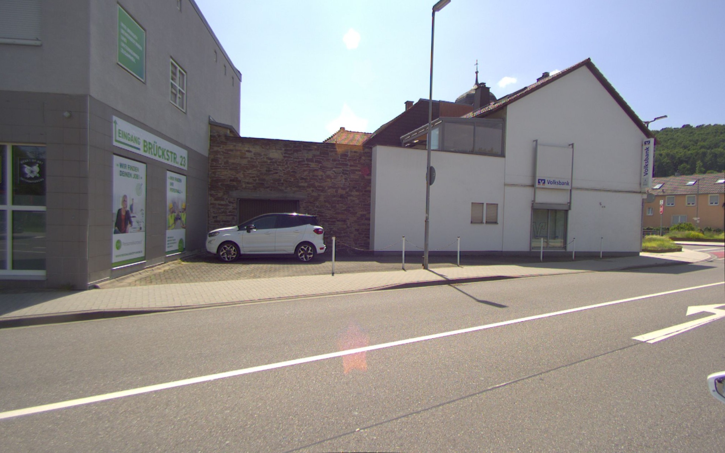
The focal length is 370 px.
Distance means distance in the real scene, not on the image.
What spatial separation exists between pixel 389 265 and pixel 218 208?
24.0 feet

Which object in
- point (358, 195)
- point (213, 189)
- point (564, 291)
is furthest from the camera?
point (358, 195)

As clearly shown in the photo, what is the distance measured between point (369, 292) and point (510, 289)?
344 centimetres

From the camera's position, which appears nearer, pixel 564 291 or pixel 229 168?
pixel 564 291

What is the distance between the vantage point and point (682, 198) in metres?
55.8

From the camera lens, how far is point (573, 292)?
331 inches

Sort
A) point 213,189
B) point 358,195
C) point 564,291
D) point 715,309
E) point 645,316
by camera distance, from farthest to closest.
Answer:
1. point 358,195
2. point 213,189
3. point 564,291
4. point 715,309
5. point 645,316

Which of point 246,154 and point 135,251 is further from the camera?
point 246,154

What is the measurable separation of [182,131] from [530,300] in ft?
37.3

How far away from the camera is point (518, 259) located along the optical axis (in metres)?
15.6

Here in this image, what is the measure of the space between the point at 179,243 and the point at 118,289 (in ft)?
16.7

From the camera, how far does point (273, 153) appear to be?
15.1 m

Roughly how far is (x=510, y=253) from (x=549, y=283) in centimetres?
858

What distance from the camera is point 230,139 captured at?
1466cm

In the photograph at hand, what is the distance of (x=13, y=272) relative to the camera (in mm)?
7347

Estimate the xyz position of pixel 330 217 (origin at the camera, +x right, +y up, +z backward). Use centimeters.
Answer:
(-149, 48, -1581)

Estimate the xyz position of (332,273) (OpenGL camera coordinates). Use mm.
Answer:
(-901, -1147, -10056)

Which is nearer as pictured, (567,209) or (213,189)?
(213,189)

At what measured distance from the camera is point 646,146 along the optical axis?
1980 centimetres

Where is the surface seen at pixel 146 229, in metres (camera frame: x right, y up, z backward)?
(-5.82, -0.01, -9.88)

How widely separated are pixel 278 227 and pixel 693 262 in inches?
734

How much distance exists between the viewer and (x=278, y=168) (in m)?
15.2

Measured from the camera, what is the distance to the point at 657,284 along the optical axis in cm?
996
